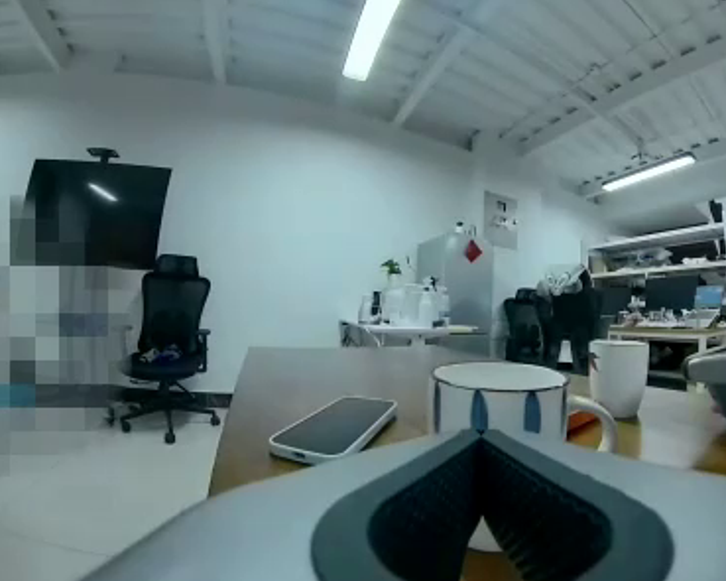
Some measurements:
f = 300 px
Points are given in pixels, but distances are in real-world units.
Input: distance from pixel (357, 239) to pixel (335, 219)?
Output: about 0.26 metres
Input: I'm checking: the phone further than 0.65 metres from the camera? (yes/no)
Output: no
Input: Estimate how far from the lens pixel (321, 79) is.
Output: about 2.62 metres
